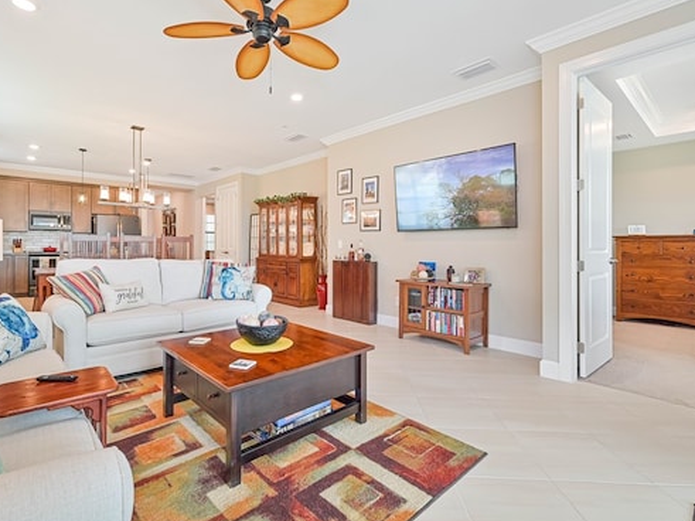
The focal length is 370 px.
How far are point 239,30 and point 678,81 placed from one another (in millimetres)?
4277

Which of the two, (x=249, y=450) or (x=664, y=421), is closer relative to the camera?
(x=249, y=450)

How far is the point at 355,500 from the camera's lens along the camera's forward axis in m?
1.58

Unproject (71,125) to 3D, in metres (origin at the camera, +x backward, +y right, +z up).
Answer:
(-4.65, -3.76, 1.84)

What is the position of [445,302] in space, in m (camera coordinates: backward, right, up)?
(-3.98, 1.01, -0.44)

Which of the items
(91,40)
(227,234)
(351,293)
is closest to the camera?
(91,40)

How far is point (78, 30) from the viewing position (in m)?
2.58

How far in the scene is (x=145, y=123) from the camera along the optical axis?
15.4ft

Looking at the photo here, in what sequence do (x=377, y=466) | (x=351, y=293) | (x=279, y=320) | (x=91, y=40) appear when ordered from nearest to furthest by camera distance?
(x=377, y=466) → (x=279, y=320) → (x=91, y=40) → (x=351, y=293)

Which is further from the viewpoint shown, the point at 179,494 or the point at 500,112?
the point at 500,112

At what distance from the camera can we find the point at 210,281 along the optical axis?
3.76 metres

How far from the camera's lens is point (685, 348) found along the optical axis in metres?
4.08

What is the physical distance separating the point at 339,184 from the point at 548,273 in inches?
127

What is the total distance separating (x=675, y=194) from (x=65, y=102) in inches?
315

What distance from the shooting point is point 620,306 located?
18.3 feet

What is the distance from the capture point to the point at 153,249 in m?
5.53

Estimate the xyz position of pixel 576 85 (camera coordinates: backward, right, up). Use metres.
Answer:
(-3.01, 1.78, 1.38)

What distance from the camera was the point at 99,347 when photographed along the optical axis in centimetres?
265

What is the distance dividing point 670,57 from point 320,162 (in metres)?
4.64

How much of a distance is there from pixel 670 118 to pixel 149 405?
6519 mm

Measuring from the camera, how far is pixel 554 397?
274 centimetres

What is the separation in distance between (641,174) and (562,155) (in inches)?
152

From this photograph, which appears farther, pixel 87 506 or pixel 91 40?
pixel 91 40
